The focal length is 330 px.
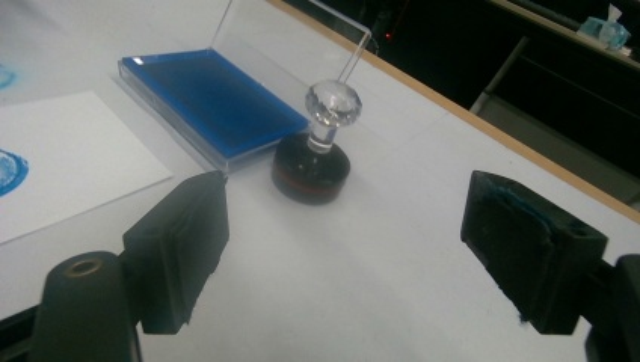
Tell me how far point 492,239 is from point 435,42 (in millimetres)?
1933

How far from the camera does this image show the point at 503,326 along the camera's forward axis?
0.197m

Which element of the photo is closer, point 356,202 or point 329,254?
point 329,254

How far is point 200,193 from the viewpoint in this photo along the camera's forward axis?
0.262 feet

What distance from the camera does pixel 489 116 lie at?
1.598m

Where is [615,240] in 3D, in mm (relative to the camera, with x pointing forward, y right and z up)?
(313, 284, -57)

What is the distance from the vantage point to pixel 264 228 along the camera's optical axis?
0.643 ft

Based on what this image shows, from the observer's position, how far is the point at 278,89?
28.7 centimetres

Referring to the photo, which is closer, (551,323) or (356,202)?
(551,323)

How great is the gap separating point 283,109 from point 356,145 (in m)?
0.073

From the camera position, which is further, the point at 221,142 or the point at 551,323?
the point at 221,142

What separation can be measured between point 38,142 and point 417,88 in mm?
454

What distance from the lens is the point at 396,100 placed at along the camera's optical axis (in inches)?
15.49

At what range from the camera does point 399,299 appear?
0.188 metres

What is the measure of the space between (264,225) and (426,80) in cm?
187.4

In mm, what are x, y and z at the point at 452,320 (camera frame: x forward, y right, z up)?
(189, 77, -81)

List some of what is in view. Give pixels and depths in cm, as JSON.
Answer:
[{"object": "round dark stamp", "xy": [313, 172], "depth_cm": 21.0}, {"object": "white paper sheet", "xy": [61, 162], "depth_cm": 18.7}]

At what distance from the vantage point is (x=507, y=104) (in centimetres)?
153.3
